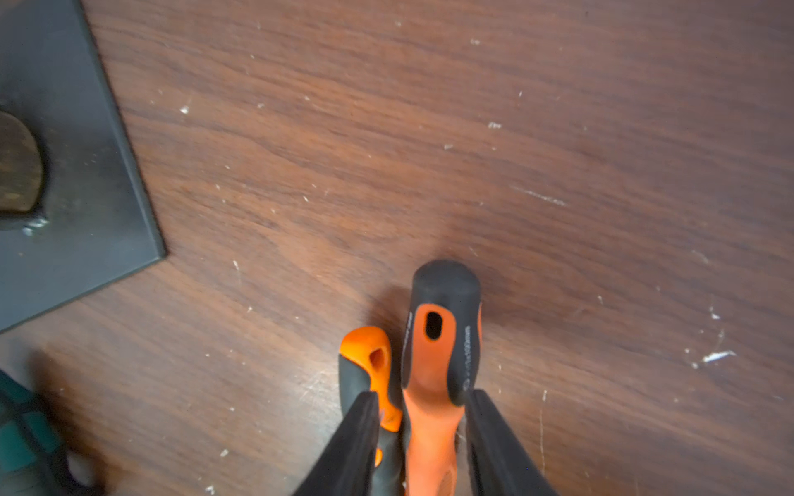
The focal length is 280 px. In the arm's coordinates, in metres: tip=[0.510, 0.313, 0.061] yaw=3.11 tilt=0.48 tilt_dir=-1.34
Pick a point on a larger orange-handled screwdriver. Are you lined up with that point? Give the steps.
Larger orange-handled screwdriver: pixel (434, 368)
Going straight down, the gripper lands at: (426, 398)
Offset right in the picture ≈ 0.003 m
Offset up in the picture ≈ 0.011 m
Picture right, in the arm's axes = (cos(yaw), sin(yaw)) = (cos(3.11), sin(3.11)) = (-1.000, 0.032)
Picture up, in the arm's axes = (-sin(yaw), cos(yaw)) = (-0.032, -1.000)
Move = offset right × picture right + offset up × picture up = 0.003 × (-1.000, 0.032) + 0.011 × (-0.032, -1.000) = (-0.003, -0.011) m
Target = tip + move = (0.510, 0.313) + (-0.003, -0.011) = (0.507, 0.302) m
Distance to move = √((-0.003)² + (-0.011)²) = 0.011 m
Lined up (within 0.02 m)? 0.011 < 0.02, so yes
